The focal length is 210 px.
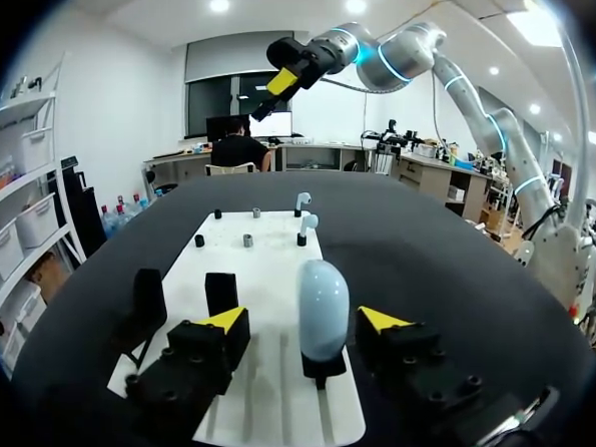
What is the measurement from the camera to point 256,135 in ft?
8.129

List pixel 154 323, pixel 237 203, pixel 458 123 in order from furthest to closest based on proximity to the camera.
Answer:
pixel 458 123 > pixel 237 203 > pixel 154 323

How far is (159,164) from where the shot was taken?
238.9 cm

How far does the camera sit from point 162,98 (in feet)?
7.064

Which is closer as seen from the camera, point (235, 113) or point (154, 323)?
point (154, 323)

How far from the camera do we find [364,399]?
8.6cm

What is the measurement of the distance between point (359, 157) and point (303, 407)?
2.664 m

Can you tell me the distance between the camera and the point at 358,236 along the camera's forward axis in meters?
0.274

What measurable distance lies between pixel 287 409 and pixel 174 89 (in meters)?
3.571

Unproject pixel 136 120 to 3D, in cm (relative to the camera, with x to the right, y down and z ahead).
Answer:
(-192.6, -124.4, 174.0)

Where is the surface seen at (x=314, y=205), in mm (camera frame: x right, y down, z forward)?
(29, -32, 377)

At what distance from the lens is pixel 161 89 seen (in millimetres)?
2073

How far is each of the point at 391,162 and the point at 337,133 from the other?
0.893m

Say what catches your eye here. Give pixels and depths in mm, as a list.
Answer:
- earbuds [308,221]: 224 mm
- empty stand [220,290]: 123 mm
- white board [263,258]: 213 mm
- case [323,305]: 85 mm

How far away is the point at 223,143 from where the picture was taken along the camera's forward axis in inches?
56.58

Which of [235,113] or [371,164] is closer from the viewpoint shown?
[371,164]

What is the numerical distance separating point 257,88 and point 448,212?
2998mm

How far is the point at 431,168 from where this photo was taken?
1485 mm
